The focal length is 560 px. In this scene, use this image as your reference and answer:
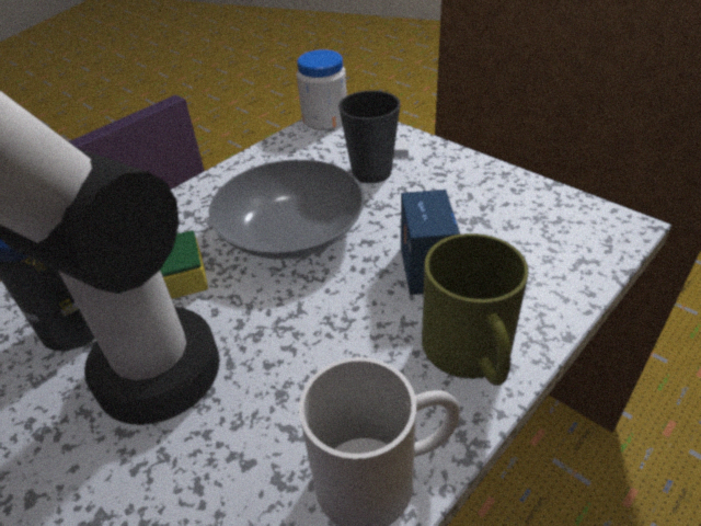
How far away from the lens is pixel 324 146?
799 millimetres

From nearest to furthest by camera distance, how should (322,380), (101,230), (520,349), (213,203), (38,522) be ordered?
(101,230), (322,380), (38,522), (520,349), (213,203)

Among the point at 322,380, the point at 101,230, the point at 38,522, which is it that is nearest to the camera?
the point at 101,230

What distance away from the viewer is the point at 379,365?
0.38m

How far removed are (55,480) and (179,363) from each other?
127mm

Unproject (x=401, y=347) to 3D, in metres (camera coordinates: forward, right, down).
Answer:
(0.523, 0.047, 0.079)

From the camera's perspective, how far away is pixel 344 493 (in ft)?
1.20

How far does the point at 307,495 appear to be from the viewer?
0.42 m

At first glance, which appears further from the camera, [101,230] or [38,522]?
[38,522]

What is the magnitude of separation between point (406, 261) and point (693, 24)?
1.821ft

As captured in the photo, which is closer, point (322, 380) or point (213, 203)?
point (322, 380)

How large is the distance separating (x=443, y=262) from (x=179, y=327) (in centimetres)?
23.5

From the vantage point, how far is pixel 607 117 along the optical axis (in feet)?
3.01

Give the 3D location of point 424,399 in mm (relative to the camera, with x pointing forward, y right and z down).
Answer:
(375, 49, 91)

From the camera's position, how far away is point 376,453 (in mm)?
334

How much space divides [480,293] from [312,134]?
408 millimetres

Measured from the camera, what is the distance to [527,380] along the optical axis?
1.604 ft

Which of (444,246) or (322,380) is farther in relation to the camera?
(444,246)

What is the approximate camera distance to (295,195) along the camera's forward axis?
0.70 meters

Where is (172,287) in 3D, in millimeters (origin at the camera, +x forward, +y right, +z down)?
(575, -182, 25)

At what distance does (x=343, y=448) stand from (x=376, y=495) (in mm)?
83

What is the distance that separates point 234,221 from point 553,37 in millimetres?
613

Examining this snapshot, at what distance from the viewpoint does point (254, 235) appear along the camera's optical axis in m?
0.65
